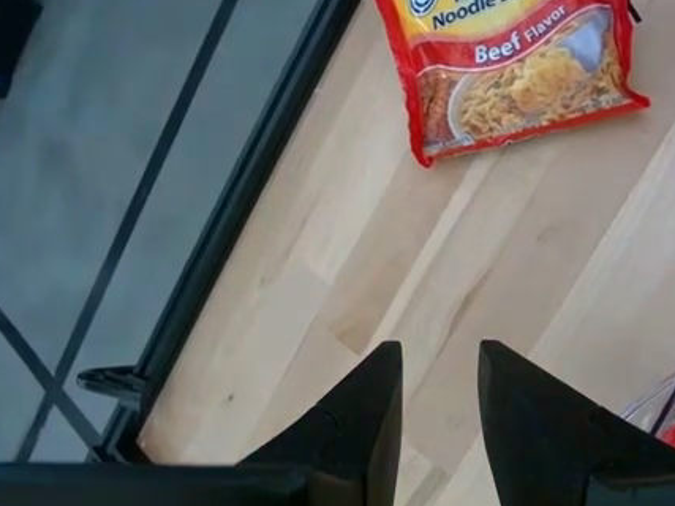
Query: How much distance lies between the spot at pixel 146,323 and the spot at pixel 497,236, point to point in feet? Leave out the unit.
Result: 5.6
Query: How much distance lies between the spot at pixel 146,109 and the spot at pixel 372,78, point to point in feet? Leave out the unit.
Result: 5.9
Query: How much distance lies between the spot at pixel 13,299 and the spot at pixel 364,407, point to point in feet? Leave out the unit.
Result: 8.5
